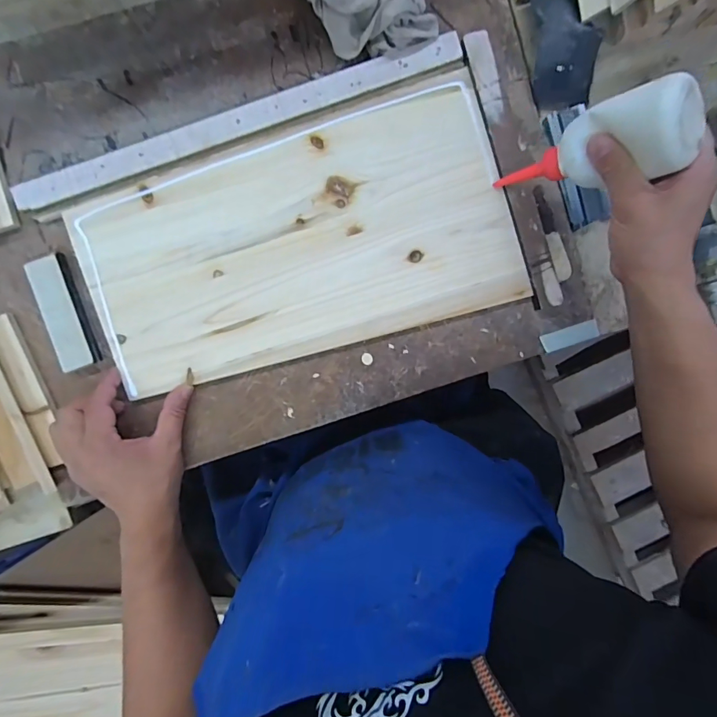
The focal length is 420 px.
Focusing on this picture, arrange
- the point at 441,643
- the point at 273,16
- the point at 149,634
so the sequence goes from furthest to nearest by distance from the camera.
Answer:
the point at 273,16
the point at 149,634
the point at 441,643

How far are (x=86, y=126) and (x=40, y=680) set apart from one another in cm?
84.3

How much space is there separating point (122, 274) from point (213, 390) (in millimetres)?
145

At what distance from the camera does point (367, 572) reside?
27.7cm

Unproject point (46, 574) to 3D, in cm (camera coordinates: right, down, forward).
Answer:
(-54.9, 38.2, 75.7)

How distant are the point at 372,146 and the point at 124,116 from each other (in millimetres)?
249

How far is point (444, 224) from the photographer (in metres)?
0.427

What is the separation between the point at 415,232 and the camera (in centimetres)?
42.9

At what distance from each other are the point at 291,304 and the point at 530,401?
960 millimetres

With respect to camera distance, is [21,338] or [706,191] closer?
[706,191]

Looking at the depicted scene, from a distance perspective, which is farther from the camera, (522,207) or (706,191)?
(522,207)

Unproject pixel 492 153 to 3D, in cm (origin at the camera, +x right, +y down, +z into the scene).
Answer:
(13.9, -20.9, 42.4)

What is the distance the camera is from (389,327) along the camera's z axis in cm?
43.3

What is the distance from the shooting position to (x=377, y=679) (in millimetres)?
209

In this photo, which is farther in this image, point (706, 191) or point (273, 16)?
point (273, 16)

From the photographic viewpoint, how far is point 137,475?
1.289 ft

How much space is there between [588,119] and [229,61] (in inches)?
13.65

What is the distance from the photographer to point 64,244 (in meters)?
0.434

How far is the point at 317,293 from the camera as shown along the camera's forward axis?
429 millimetres

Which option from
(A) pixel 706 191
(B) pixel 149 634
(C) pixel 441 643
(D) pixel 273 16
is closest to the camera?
(C) pixel 441 643

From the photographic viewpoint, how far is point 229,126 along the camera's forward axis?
0.419 metres

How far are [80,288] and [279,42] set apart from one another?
31.8 cm

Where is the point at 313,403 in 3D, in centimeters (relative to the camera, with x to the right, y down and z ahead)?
(-4.6, 4.8, 44.4)
